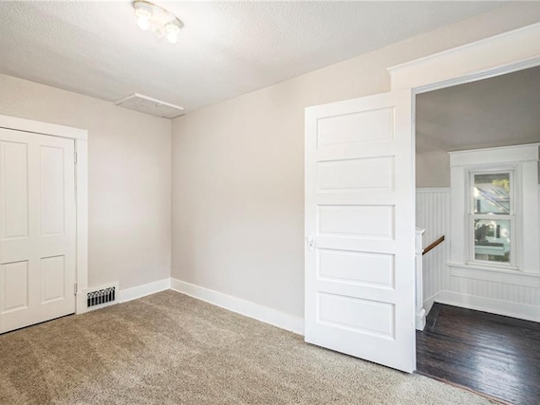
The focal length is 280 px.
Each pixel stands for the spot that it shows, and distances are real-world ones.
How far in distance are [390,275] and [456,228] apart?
8.22ft

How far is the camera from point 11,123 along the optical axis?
2717mm

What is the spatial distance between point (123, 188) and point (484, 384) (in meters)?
4.05

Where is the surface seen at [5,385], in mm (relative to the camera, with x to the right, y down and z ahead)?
(-1845, 1276, 1935)

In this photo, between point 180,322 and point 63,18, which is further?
point 180,322

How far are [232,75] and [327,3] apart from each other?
1.23 meters

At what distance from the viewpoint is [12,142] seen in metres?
2.73

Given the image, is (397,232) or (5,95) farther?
(5,95)

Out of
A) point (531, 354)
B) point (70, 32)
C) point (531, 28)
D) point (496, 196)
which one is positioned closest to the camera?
point (531, 28)

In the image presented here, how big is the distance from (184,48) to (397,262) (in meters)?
2.37

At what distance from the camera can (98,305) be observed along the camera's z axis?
3331 millimetres

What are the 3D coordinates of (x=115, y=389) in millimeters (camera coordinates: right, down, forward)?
(-1053, 1272, 1905)

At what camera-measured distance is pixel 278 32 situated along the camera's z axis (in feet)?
6.88

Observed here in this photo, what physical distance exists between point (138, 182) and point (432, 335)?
3.88 metres

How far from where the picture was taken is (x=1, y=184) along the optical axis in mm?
2663

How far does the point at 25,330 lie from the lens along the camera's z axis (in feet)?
9.06

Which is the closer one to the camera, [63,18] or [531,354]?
[63,18]

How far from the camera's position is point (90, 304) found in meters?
3.27

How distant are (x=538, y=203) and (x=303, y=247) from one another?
120 inches

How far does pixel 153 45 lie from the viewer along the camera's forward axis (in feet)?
7.29

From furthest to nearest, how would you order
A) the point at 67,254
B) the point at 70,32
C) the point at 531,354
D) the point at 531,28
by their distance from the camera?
the point at 67,254, the point at 531,354, the point at 70,32, the point at 531,28

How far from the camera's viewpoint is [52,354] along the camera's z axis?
7.66 ft

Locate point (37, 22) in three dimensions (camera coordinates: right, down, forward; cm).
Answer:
(-161, -125, 193)
